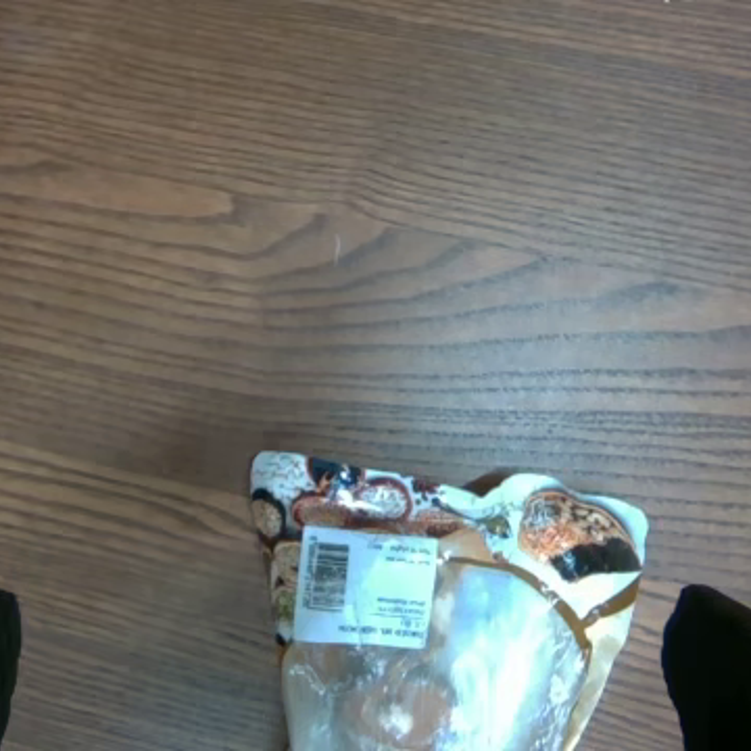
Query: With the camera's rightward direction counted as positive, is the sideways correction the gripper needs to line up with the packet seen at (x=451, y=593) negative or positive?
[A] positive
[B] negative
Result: [A] positive
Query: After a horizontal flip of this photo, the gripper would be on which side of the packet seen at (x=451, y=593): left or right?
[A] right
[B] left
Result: [A] right
